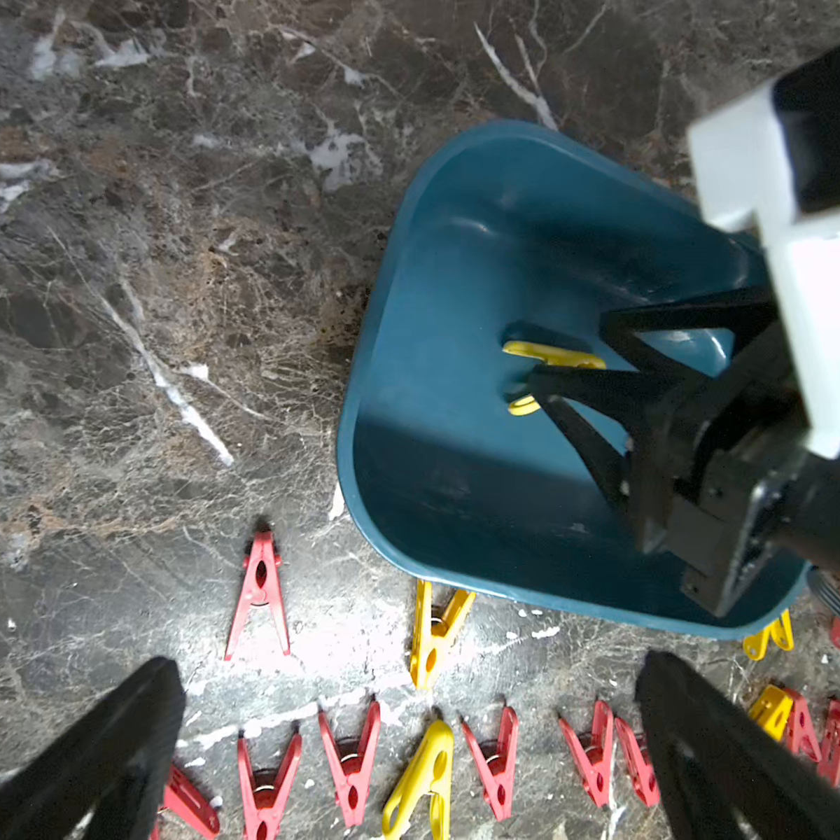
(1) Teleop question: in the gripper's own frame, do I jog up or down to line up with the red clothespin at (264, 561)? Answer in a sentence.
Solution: The gripper should go down.
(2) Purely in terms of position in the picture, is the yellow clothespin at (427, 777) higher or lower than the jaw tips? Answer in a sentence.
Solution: In the picture, the yellow clothespin at (427, 777) appears lower than the jaw tips.
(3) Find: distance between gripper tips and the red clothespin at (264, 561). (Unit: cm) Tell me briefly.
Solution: roughly 13.6 centimeters
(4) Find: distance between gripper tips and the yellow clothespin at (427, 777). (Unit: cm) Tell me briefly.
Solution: roughly 19.5 centimeters
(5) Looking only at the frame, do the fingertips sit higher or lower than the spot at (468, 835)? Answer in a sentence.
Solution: In the frame, the fingertips appear higher than the spot at (468, 835).
